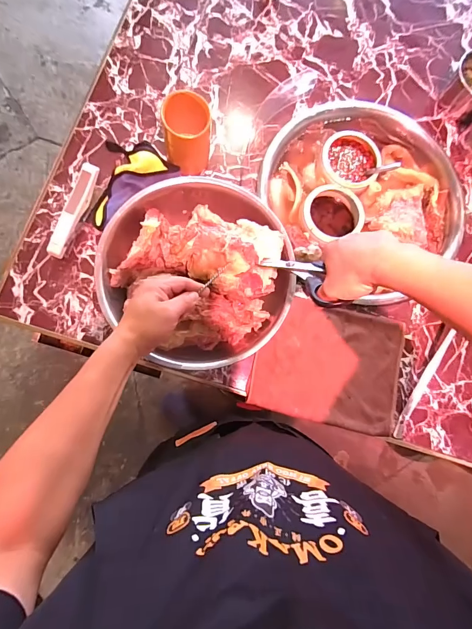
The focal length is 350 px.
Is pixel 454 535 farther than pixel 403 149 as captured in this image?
Yes

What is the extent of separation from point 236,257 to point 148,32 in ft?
1.960

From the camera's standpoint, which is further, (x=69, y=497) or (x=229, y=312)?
(x=229, y=312)

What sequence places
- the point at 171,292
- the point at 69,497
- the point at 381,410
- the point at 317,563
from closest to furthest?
the point at 317,563
the point at 69,497
the point at 171,292
the point at 381,410

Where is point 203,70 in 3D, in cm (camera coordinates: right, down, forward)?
(-6.8, -51.5, 73.7)

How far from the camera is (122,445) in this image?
1.388 m

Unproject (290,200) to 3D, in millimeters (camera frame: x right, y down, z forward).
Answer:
(113, -236, 727)

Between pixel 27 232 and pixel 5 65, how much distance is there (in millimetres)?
1469

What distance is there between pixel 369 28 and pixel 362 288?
0.752 m

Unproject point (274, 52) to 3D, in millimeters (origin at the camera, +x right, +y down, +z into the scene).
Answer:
(84, -570, 760)

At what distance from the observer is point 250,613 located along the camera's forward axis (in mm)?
175

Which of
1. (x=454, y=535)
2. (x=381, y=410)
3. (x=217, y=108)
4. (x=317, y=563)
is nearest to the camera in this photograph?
(x=317, y=563)

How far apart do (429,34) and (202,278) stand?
2.626 ft

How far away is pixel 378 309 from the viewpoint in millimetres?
697

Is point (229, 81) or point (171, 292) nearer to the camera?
point (171, 292)

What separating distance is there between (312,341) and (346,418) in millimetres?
156

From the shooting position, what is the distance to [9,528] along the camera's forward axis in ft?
1.029

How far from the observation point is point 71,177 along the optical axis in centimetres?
67.5

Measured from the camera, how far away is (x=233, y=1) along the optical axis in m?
0.769

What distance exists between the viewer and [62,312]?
0.637 meters

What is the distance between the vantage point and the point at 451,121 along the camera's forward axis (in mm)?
770

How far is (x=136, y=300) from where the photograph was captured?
431 millimetres

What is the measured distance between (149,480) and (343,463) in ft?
4.263
